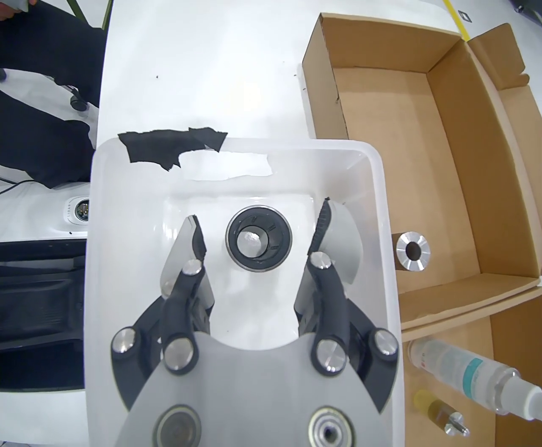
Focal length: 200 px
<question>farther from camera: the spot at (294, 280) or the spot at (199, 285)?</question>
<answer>The spot at (294, 280) lies farther out.</answer>
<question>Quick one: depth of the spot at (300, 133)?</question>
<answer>Maybe 25.0 cm.</answer>
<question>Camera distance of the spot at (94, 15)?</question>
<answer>I'd say 82.3 cm.</answer>
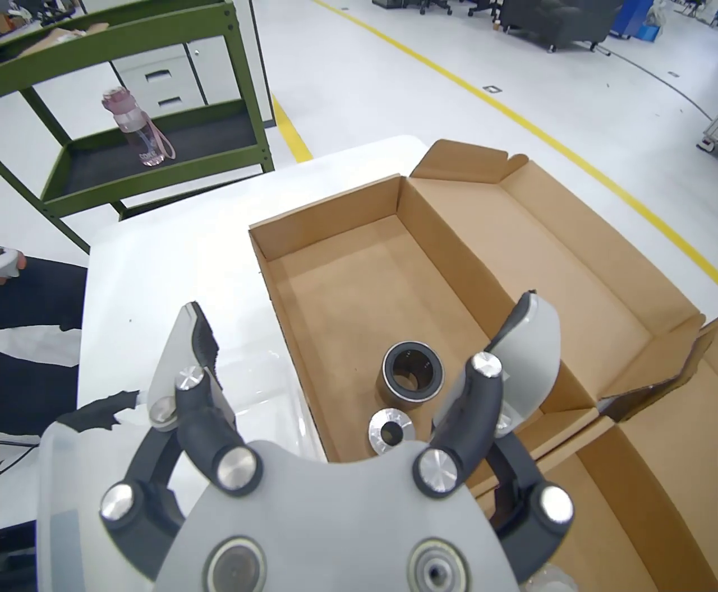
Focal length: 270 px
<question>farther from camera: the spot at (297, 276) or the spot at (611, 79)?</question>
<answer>The spot at (611, 79) lies farther out.</answer>
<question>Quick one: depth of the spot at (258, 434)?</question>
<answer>Maybe 26.1 cm.</answer>
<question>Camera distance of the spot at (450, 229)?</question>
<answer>I'd say 29.4 cm.</answer>
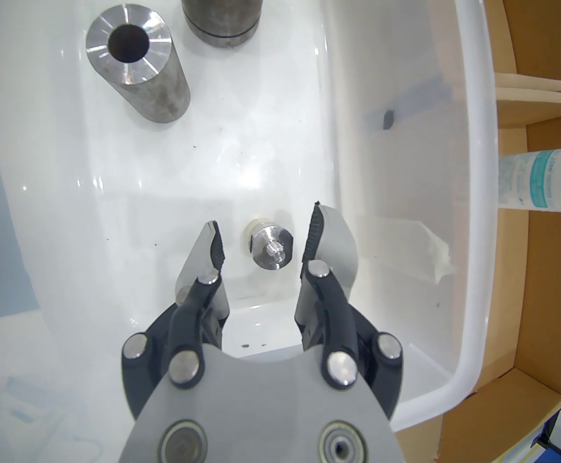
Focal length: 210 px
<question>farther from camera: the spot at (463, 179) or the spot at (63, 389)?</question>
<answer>The spot at (63, 389) lies farther out.</answer>
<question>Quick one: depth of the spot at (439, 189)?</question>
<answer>Maybe 8.8 cm.</answer>
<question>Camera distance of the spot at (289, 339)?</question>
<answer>I'd say 17.4 cm.</answer>
